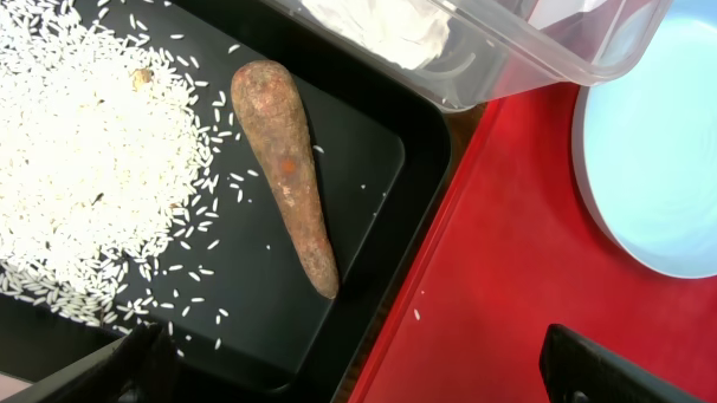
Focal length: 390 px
Q: With 3 inches more along my pointing direction, would I still be short of the red tray located at [521, 268]?
A: No B: Yes
A: B: Yes
Q: how far till the fingertips are even with the black tub located at [290, 332]
A: 3.6 inches B: 2.2 inches
A: A: 3.6 inches
Q: To center the gripper on the black tub located at [290, 332], go left or right?
A: left B: right
A: A: left
Q: Could you tell me how far to the left or right the red tray located at [521, 268] is from the fingers?
A: left by 4.1 inches B: right by 4.1 inches
A: B: right by 4.1 inches
